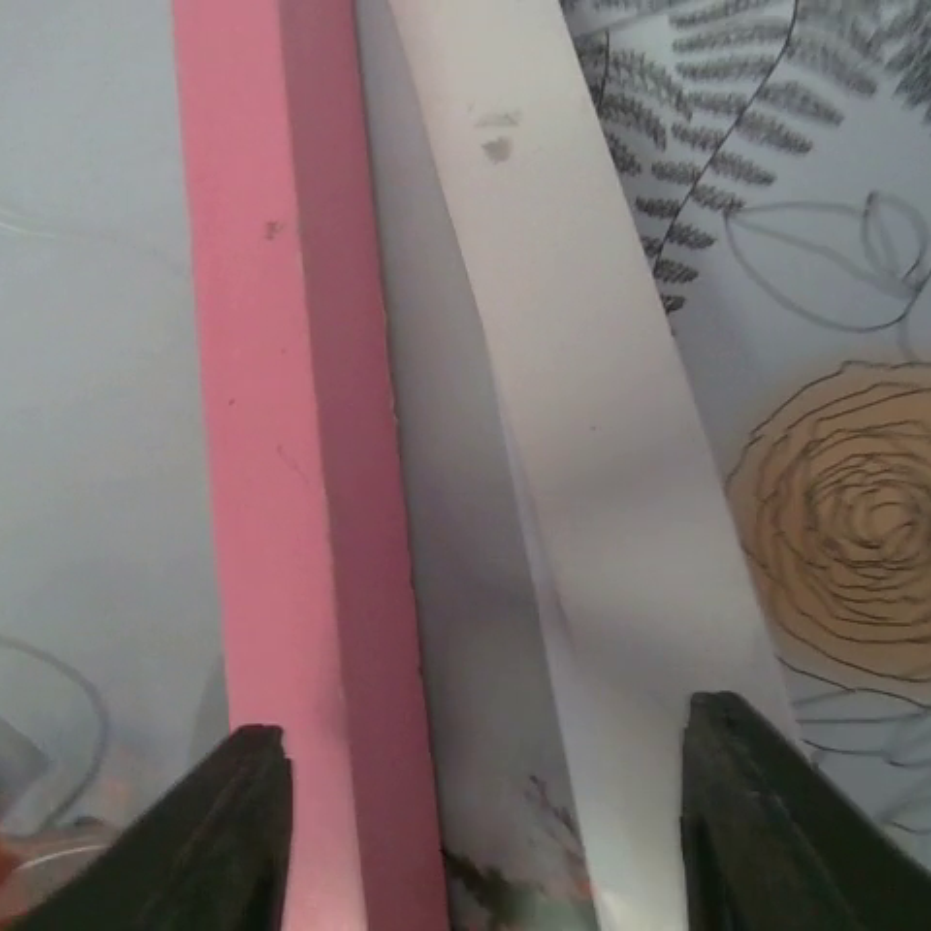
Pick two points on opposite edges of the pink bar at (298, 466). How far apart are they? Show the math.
True span ~ 2.7 cm
Edges: (212, 475), (395, 456)
Span in pixels = sqrt((395 - 212)**2 + (475 - 456)**2) = 184 px
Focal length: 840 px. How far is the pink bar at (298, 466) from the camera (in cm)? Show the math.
Distance from the camera = focal length * true span / span in pixels = 840 * 2.7 / 184 = 12.3 cm
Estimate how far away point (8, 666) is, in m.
0.181
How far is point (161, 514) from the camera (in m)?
0.161
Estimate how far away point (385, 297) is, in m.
0.133
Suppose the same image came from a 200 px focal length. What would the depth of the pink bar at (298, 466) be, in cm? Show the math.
Distance from the camera = focal length * true span / span in pixels = 200 * 2.7 / 184 = 2.9 cm
